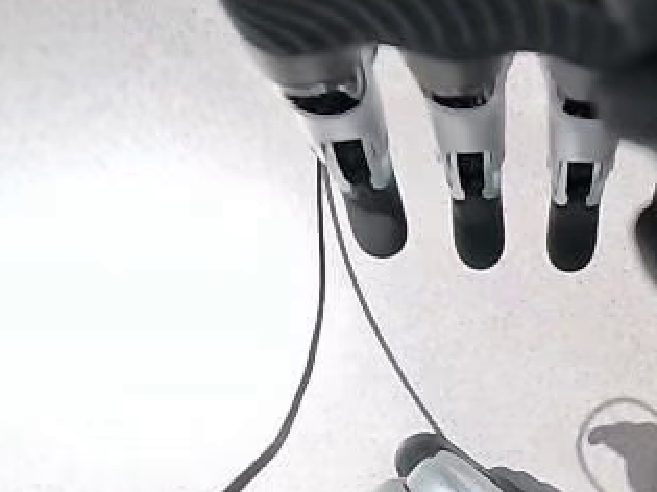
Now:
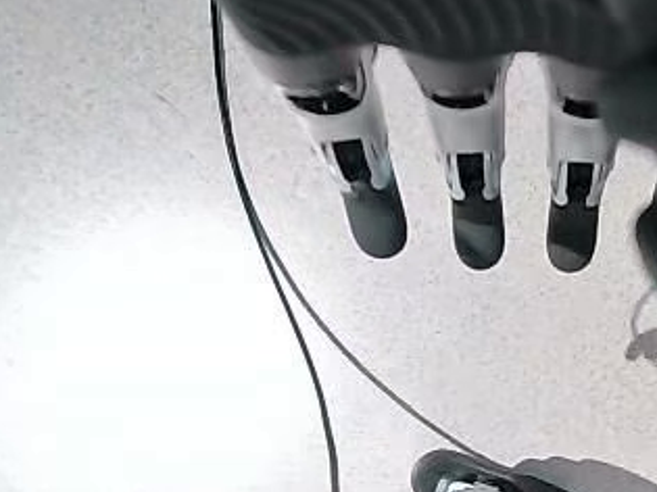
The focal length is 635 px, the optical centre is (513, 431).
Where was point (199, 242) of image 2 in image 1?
[261, 184]
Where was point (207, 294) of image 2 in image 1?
[254, 232]
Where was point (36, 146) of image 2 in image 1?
[137, 57]
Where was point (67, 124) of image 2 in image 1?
[173, 46]
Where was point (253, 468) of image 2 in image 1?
[249, 401]
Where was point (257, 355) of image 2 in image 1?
[284, 299]
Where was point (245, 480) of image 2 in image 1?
[237, 410]
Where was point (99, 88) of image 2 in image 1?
[211, 25]
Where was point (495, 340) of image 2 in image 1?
[506, 349]
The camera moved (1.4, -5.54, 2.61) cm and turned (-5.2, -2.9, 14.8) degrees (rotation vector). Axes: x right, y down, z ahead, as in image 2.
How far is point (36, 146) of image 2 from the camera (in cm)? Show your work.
Match in image 1: (137, 57)
Lens distortion: too large to triangulate
Depth ≈ 56.5 cm
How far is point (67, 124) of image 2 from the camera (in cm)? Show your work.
Match in image 1: (173, 46)
Lens distortion: too large to triangulate
Depth ≈ 57.1 cm
